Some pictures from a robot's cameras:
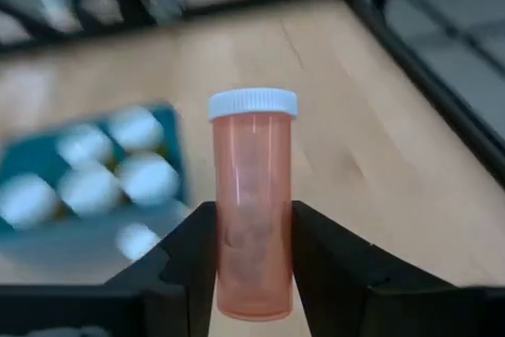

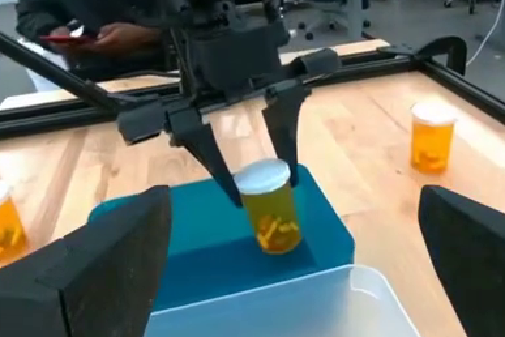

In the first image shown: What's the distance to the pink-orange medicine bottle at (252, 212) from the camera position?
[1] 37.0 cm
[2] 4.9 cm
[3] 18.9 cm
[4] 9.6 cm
4
